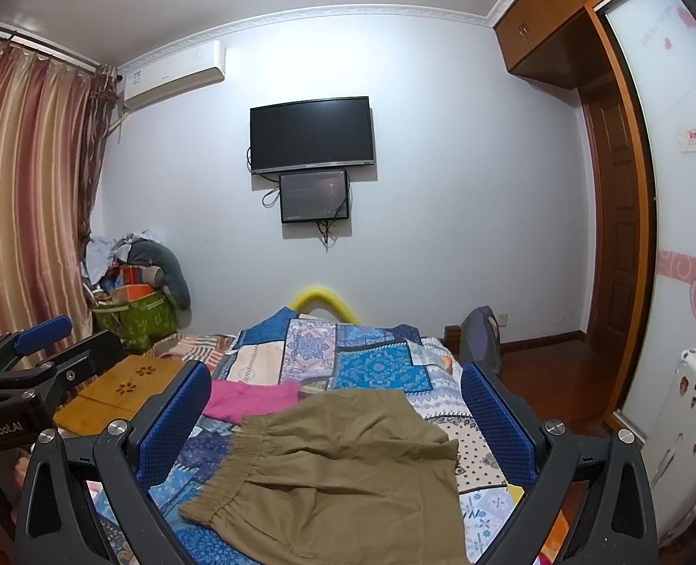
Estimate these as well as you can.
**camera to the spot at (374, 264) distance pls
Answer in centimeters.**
182cm

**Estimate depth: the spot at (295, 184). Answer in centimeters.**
165cm

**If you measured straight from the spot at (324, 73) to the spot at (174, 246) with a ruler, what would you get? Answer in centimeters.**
155cm

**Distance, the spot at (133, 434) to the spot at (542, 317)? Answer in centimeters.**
243cm

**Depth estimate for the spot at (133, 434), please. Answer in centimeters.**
6cm

